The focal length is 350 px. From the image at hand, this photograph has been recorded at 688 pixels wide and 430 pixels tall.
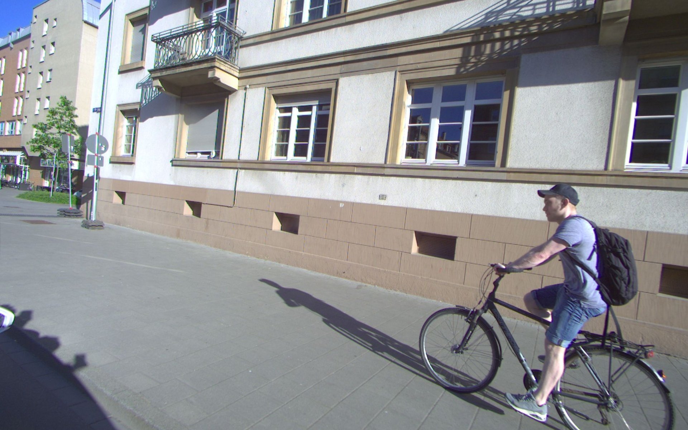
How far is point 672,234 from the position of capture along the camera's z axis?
4.81 metres

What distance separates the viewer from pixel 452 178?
6.40 meters

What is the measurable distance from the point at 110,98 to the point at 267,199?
9.08 m

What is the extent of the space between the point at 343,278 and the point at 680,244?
5.38 meters

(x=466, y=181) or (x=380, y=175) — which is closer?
(x=466, y=181)

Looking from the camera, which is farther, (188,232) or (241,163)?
(188,232)

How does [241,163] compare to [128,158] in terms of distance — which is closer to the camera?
[241,163]

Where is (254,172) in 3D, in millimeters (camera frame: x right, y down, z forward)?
(-2331, -1288, 9065)

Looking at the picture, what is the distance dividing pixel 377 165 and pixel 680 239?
4734 mm

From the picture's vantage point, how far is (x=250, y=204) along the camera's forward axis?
9106mm

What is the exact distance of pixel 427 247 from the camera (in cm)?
690

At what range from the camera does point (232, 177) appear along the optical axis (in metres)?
9.53

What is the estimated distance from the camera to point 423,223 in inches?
262

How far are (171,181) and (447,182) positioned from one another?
8590mm

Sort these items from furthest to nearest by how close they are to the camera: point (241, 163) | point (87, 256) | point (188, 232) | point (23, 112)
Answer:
point (23, 112)
point (188, 232)
point (241, 163)
point (87, 256)

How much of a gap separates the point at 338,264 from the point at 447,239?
7.61 feet

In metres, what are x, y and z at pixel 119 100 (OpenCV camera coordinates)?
(-8.22, -4.34, 12.85)

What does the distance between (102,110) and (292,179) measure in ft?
30.6

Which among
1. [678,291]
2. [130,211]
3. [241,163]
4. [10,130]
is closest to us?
[678,291]

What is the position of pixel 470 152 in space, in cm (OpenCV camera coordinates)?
(231, -129, 654)

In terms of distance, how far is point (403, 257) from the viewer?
683 centimetres

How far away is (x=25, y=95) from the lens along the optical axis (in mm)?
39550

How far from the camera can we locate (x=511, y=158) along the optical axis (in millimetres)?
5893
